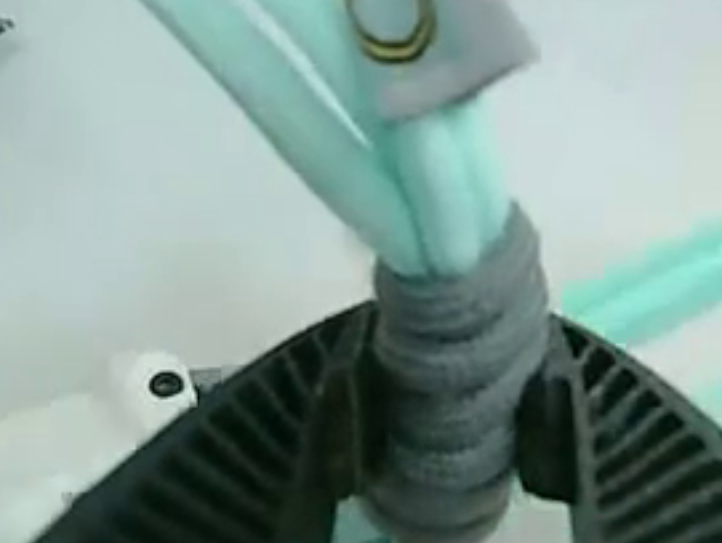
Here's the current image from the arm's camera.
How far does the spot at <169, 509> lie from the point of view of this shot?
10.5cm
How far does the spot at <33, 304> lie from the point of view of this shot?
51.3cm
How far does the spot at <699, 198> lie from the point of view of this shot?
48.6cm
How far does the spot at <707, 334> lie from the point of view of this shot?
44.9cm
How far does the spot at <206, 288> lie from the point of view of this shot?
50.2cm
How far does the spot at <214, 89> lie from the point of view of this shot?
57.1cm
